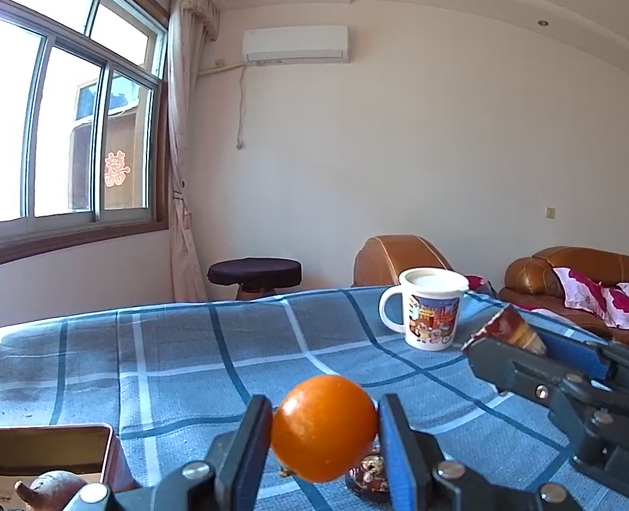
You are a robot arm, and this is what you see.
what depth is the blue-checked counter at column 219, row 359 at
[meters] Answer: around 0.395 m
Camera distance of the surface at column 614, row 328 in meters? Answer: around 1.620 m
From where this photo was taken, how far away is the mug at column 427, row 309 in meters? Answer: around 0.442 m
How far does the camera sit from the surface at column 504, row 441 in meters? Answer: around 0.242 m
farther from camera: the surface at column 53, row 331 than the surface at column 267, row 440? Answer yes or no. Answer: yes
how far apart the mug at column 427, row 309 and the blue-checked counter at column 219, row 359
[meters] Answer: around 0.275 m
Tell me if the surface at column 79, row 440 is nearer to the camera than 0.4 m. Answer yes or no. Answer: yes
